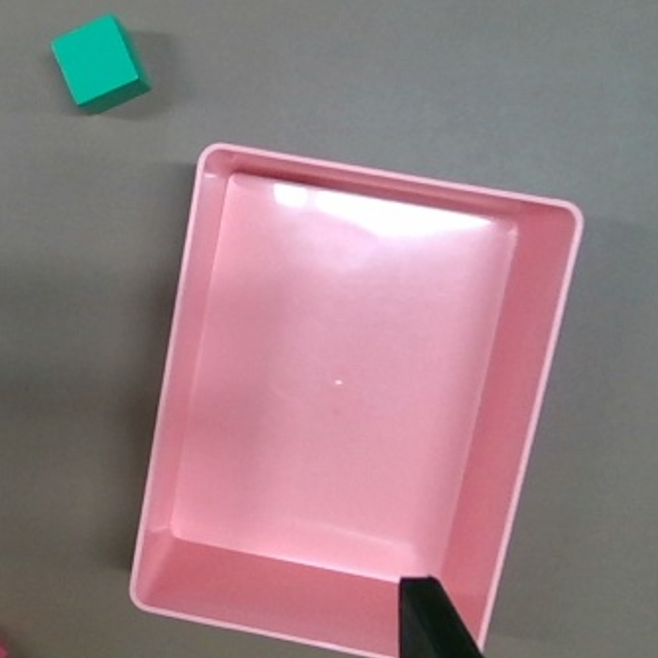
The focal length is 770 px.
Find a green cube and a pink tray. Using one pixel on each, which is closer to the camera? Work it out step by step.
Green cube: pixel (95, 54), depth ≈ 52.8 cm
Pink tray: pixel (367, 318), depth ≈ 58.2 cm
Depths: 52.8 < 58.2
Closer to the camera: green cube
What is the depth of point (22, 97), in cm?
58.5
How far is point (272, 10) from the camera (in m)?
0.560
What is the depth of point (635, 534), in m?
0.585
